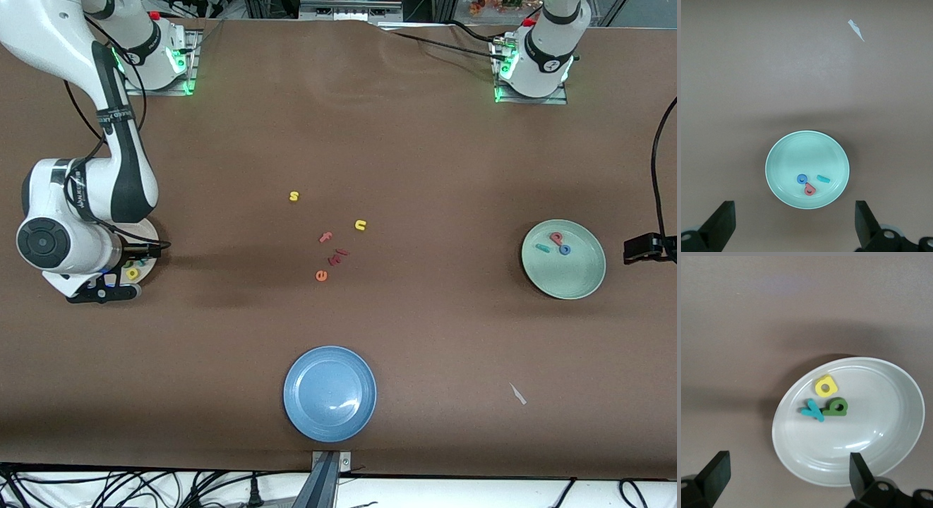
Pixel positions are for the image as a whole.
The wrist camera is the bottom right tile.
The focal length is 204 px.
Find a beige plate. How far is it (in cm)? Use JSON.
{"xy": [877, 430], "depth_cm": 28.7}
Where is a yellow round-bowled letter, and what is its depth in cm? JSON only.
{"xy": [825, 386], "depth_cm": 25.1}
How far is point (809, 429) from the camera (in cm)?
27.4
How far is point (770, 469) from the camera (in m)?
0.304
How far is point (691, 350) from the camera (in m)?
0.226
